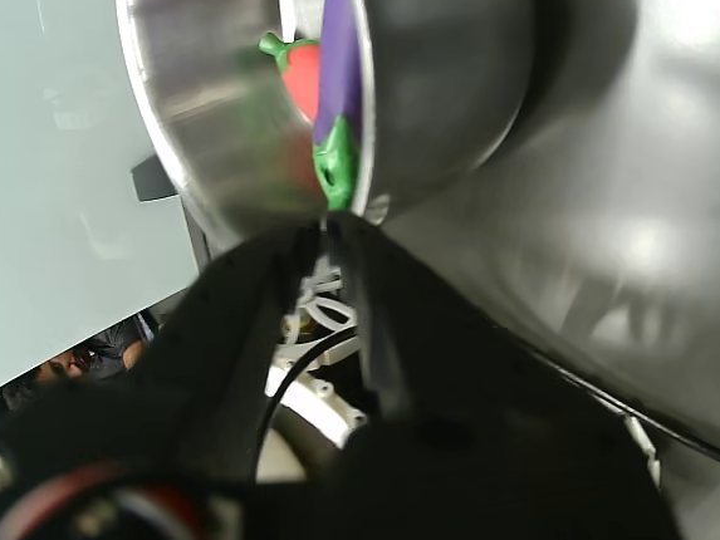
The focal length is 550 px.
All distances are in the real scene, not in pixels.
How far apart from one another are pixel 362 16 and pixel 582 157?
0.12m

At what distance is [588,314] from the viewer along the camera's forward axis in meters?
0.23

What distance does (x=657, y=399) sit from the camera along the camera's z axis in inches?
8.34

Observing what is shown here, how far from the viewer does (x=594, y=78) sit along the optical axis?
6.95 inches

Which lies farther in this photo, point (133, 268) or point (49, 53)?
point (133, 268)

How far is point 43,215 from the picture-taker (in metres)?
0.47

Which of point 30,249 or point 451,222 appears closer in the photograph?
point 451,222

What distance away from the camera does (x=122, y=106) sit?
465 millimetres

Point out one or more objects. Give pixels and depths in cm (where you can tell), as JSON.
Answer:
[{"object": "brinjal", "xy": [341, 92]}, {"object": "pale panel", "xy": [54, 155], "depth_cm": 44.5}, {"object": "pan", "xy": [218, 131], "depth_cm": 29.0}, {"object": "red chilli", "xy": [300, 72], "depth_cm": 26.1}, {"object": "dark table", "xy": [667, 217], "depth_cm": 17.8}]

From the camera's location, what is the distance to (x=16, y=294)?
0.48 m

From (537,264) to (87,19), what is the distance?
435 millimetres

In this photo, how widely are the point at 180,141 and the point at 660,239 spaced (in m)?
0.25

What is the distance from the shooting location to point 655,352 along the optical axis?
0.21 meters

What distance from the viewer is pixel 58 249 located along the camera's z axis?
495mm

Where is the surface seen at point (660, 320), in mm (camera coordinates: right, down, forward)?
(126, 21, 198)

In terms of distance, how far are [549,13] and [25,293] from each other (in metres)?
0.55

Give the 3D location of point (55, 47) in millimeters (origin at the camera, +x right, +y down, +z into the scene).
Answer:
(-279, -206, 395)
